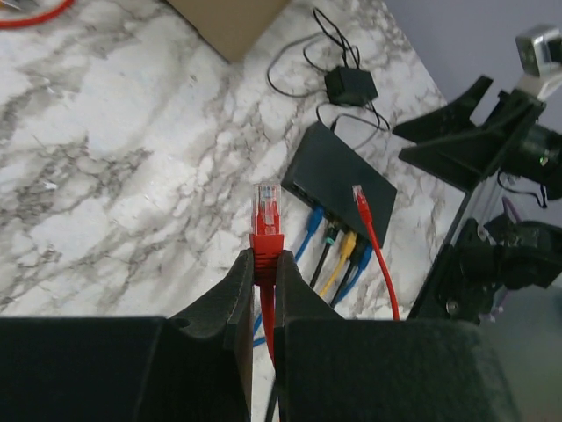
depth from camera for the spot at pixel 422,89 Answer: 64.6 centimetres
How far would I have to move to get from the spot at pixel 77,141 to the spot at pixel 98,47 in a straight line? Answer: 10.2 centimetres
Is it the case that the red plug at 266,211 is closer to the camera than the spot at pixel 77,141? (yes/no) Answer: Yes
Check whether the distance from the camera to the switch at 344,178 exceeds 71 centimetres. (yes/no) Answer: No
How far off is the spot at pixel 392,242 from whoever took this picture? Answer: 50.2 centimetres
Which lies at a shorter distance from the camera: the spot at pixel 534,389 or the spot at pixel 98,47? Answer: The spot at pixel 98,47
